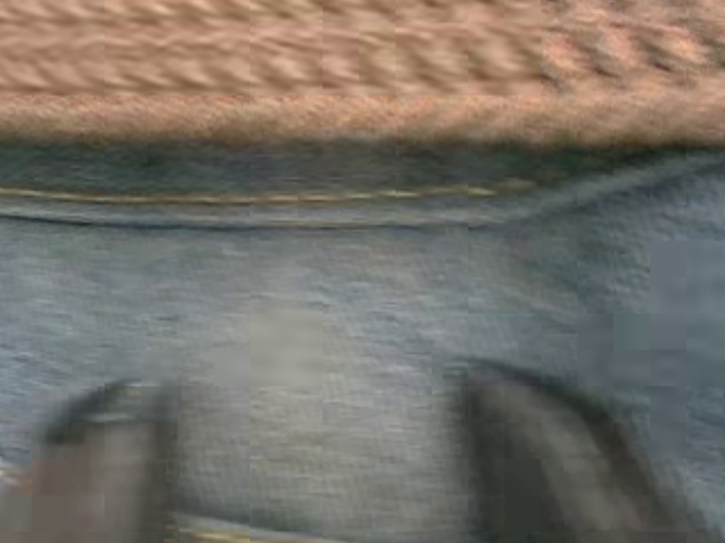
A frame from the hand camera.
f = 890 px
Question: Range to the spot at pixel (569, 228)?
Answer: It's about 9.9 centimeters away.

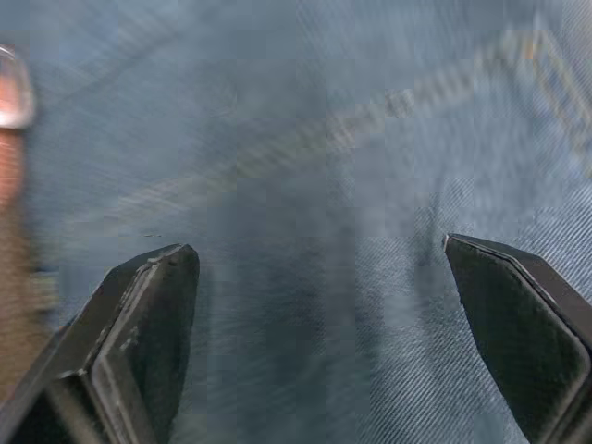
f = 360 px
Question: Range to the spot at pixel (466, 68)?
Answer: It's about 12.6 centimeters away.

